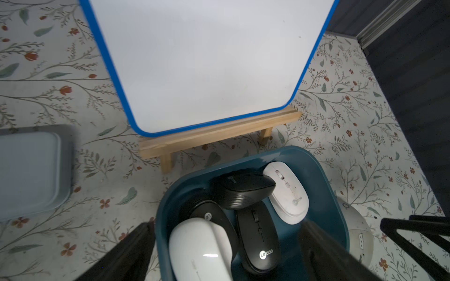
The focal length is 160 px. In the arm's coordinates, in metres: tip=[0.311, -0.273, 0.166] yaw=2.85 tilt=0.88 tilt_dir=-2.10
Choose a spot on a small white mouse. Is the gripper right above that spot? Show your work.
Small white mouse: at (287, 194)
Going straight down, the gripper lands at: (200, 218)
Gap right in the picture ~ 0.141 m
Gap up in the picture ~ 0.031 m
Picture right, in the arm's axes = (cos(yaw), sin(yaw)) = (cos(2.85), sin(2.85)) = (-0.958, 0.287)
Picture up, in the arm's axes = (-sin(yaw), cos(yaw)) = (-0.287, -0.958)
Move = gap right * picture right + gap up * picture up = 0.141 * (-0.958, 0.287) + 0.031 * (-0.287, -0.958) = (-0.144, 0.011) m
Target = tip + move = (0.311, -0.273) + (-0.144, 0.011) = (0.167, -0.262) m
Distance to move = sqrt((-0.144)**2 + 0.011**2) = 0.144 m
Lined up (within 0.02 m)? 0.144 >= 0.02, so no
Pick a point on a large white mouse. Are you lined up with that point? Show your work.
Large white mouse: at (201, 245)
Going straight down, the gripper lands at: (200, 218)
Gap right in the picture ~ 0.001 m
Gap up in the picture ~ -0.026 m
Picture right, in the arm's axes = (cos(yaw), sin(yaw)) = (cos(2.85), sin(2.85)) = (-0.958, 0.287)
Picture up, in the arm's axes = (-sin(yaw), cos(yaw)) = (-0.287, -0.958)
Move = gap right * picture right + gap up * picture up = 0.001 * (-0.958, 0.287) + (-0.026) * (-0.287, -0.958) = (0.007, 0.025) m
Target = tip + move = (0.311, -0.273) + (0.007, 0.025) = (0.318, -0.248) m
Distance to move = sqrt(0.007**2 + 0.025**2) = 0.026 m
Lined up (within 0.02 m)? 0.026 >= 0.02, so no
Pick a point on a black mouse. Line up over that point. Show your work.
Black mouse: at (258, 241)
Going straight down, the gripper lands at: (200, 218)
Gap right in the picture ~ 0.085 m
Gap up in the picture ~ -0.029 m
Picture right, in the arm's axes = (cos(yaw), sin(yaw)) = (cos(2.85), sin(2.85)) = (-0.958, 0.287)
Picture up, in the arm's axes = (-sin(yaw), cos(yaw)) = (-0.287, -0.958)
Move = gap right * picture right + gap up * picture up = 0.085 * (-0.958, 0.287) + (-0.029) * (-0.287, -0.958) = (-0.073, 0.052) m
Target = tip + move = (0.311, -0.273) + (-0.073, 0.052) = (0.238, -0.221) m
Distance to move = sqrt((-0.073)**2 + 0.052**2) = 0.090 m
Lined up already (within 0.02 m)? 0.090 >= 0.02, so no
